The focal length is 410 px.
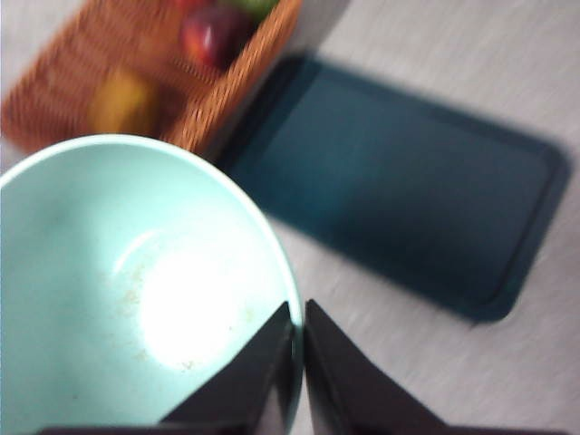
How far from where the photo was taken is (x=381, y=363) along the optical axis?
30.2cm

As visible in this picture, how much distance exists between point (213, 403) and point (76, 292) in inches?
4.41

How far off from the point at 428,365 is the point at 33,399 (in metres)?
0.246

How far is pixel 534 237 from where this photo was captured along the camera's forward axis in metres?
0.306

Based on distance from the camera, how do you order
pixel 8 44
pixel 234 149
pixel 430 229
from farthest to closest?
pixel 8 44
pixel 234 149
pixel 430 229

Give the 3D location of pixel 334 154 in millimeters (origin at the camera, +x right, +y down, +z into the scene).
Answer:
(33, -54, 358)

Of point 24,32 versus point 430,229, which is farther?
point 24,32

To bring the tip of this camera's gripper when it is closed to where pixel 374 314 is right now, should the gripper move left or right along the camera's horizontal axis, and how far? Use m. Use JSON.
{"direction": "right", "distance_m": 0.058}

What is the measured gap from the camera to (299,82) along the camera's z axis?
1.270ft

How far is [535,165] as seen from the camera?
323 mm

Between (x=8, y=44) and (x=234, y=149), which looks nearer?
(x=234, y=149)

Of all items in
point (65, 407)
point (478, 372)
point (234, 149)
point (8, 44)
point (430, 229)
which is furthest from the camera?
point (8, 44)

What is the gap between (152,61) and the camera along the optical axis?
421 mm

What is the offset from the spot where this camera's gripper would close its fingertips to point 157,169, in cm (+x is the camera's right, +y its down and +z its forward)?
(-4.8, -4.5, 1.5)

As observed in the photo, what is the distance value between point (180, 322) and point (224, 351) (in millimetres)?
21

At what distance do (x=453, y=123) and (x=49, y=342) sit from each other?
12.64 inches

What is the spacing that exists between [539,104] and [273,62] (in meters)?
0.240

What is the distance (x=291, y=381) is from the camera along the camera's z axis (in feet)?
0.356

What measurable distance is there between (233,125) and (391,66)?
0.157 metres

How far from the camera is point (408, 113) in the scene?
357 mm

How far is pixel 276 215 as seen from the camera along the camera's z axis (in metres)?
0.349

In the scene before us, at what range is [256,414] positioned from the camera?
0.070 meters

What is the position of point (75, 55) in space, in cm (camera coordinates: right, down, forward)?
(-21.1, -15.3, 39.1)

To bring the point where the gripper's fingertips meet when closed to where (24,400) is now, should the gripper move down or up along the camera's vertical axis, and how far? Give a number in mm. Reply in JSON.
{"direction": "down", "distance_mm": 33}

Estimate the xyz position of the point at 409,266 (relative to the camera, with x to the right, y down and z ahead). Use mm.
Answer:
(86, 39, 316)

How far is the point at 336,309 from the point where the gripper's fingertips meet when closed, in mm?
203

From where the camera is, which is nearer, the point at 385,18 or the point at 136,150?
the point at 136,150
